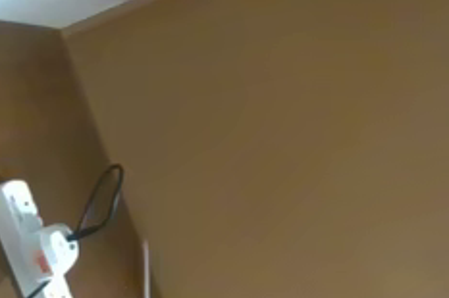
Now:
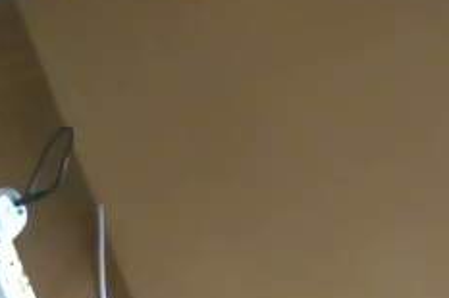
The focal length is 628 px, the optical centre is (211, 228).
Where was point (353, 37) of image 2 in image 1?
[391, 74]
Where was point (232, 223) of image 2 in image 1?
[274, 258]
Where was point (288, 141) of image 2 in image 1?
[328, 176]
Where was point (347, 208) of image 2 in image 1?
[389, 241]
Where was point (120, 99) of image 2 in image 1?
[164, 138]
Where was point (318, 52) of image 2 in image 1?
[357, 89]
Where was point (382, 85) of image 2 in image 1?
[421, 120]
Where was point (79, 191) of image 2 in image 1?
[125, 227]
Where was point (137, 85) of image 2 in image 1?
[181, 124]
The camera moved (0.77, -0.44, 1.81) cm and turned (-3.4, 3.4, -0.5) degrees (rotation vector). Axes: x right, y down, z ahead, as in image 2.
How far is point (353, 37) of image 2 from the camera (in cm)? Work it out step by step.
Match in image 1: (391, 74)
Lens distortion: small
With the camera's turn undone = (391, 74) rotated by (3.4, -3.4, 0.5) degrees = (355, 38)
Shift in x = 355 - 353 = 2 px, too small to triangulate
Depth: about 89.6 cm
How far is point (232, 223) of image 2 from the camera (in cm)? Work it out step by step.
Match in image 1: (274, 258)
Lens distortion: small
With the camera's turn undone = (274, 258) rotated by (3.4, -3.4, 0.5) degrees = (236, 221)
Shift in x = 236 - 232 = 4 px, too small to triangulate
Depth: about 100.0 cm
